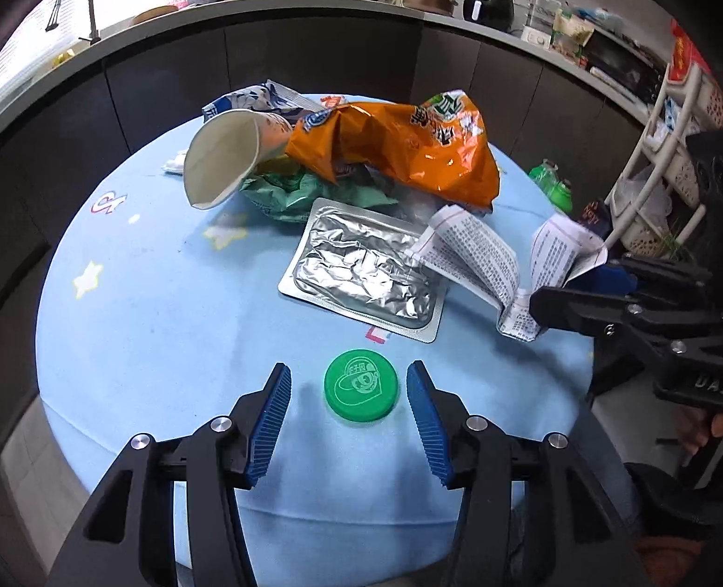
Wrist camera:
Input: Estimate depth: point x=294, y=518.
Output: From the lens, point x=294, y=518 is about 9.8 centimeters away.
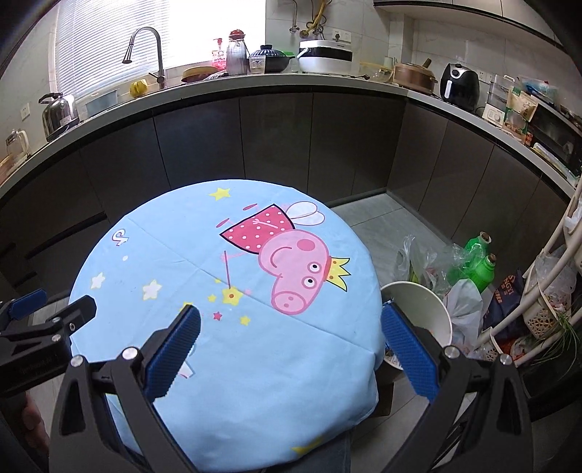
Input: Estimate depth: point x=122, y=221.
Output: From the lens, point x=122, y=221 is about 40.9 centimeters away.
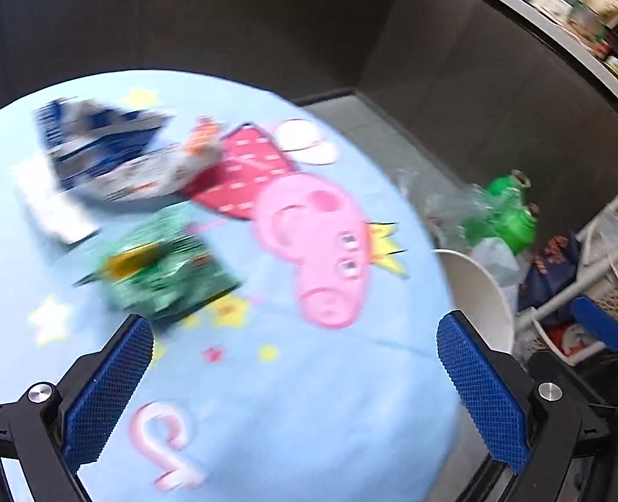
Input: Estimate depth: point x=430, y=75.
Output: From the lens, point x=430, y=75 is about 124.4 centimeters away.
